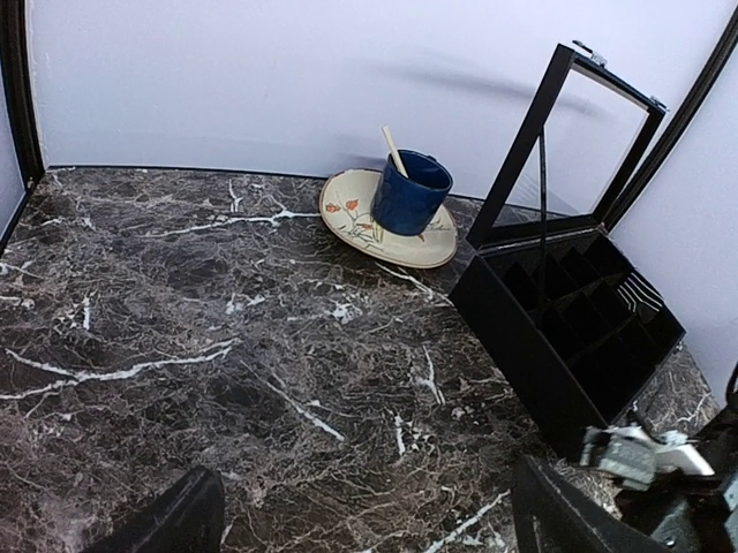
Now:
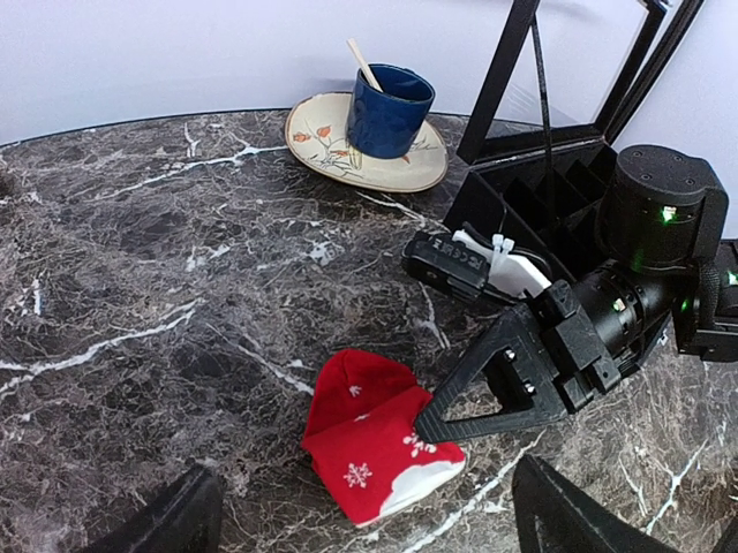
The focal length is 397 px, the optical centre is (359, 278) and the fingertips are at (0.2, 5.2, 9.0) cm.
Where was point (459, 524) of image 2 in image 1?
[441, 551]
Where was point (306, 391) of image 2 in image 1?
[321, 426]
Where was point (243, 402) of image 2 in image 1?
[267, 430]
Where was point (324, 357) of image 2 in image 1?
[339, 400]
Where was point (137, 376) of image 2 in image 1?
[176, 396]
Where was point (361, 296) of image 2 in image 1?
[373, 353]
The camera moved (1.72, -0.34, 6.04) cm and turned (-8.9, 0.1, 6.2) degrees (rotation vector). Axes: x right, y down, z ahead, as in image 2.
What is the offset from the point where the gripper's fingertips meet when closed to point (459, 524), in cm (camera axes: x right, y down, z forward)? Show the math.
In image 1: (441, 551)
Lens distortion: too large to triangulate
Depth by eye ≈ 24.5 cm
Right of the camera ≈ 7.3 cm
Down from the camera ≈ 18.0 cm
Offset = (right, down, depth) − fingertips = (7.3, 18.0, 24.5) − (0.2, 5.2, 9.0) = (7.1, 12.8, 15.5) cm
Would closing now pinch that exact spot? no
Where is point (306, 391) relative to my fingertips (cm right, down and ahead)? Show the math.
In image 1: (321, 426)
Lens distortion: too large to triangulate
Depth by eye ≈ 28.3 cm
Right of the camera ≈ -3.9 cm
Down from the camera ≈ 8.3 cm
Offset = (right, down, depth) − fingertips = (-3.9, 8.3, 28.3) − (0.2, 5.2, 9.0) = (-4.1, 3.1, 19.3) cm
Would closing now pinch that exact spot? no
